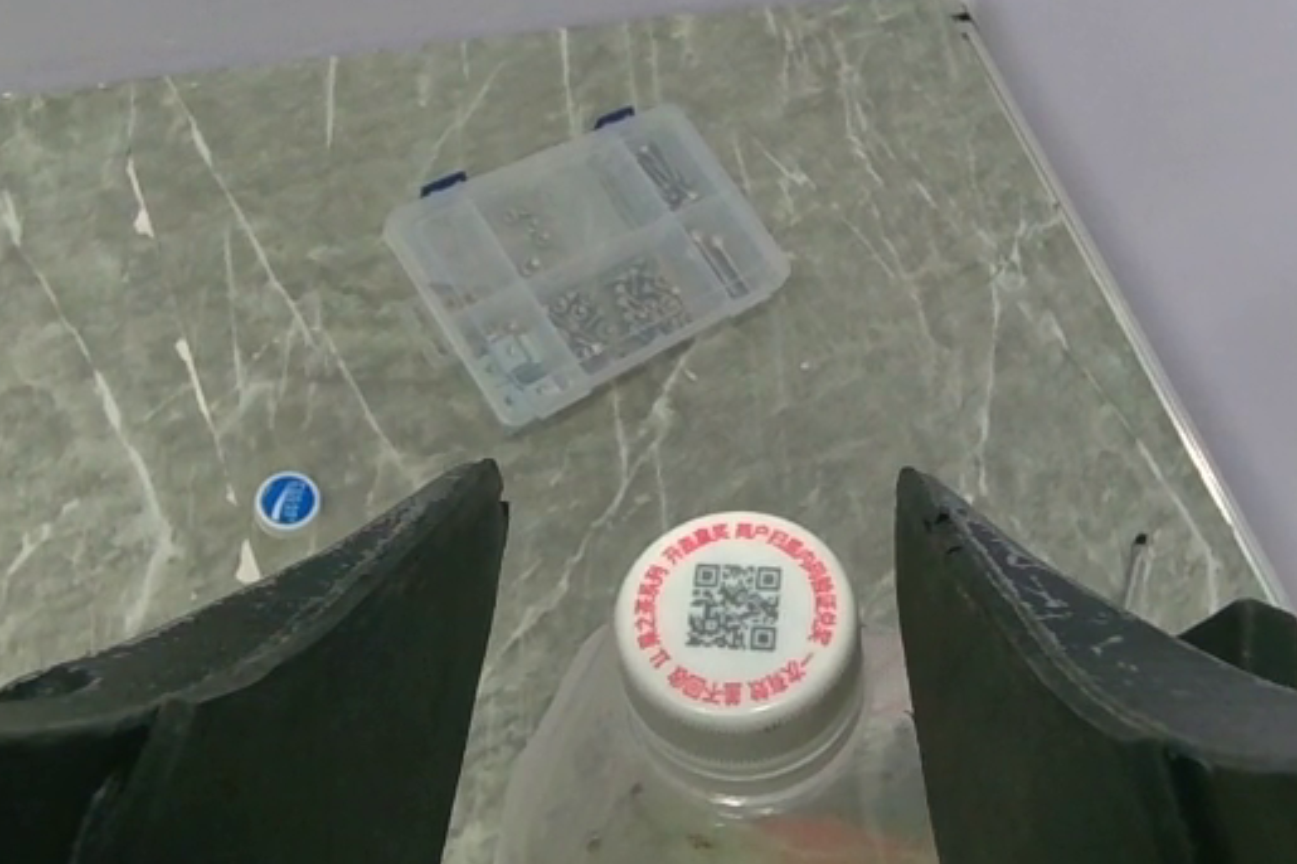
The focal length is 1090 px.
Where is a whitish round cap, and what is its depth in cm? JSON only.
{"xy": [734, 613], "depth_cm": 12.9}
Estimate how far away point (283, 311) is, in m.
0.580
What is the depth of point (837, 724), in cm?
12.9
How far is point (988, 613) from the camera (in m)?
0.093
